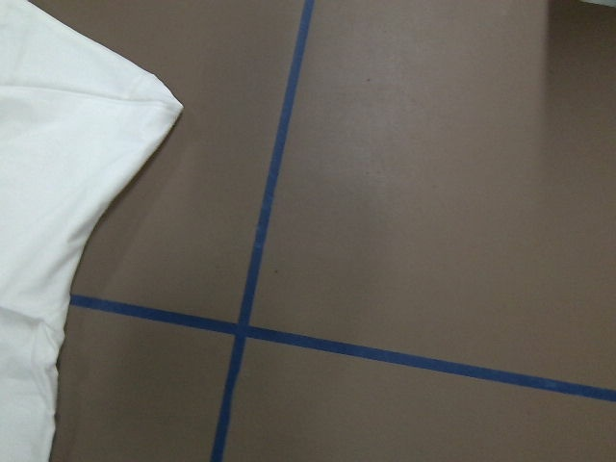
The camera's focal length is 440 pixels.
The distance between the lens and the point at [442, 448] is 38.2 cm.
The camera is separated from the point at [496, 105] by 44.8 cm.
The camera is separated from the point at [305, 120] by 44.1 cm.
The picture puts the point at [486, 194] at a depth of 42.9 cm.
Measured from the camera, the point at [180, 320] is 39.9 cm away.
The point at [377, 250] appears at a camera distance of 41.6 cm.
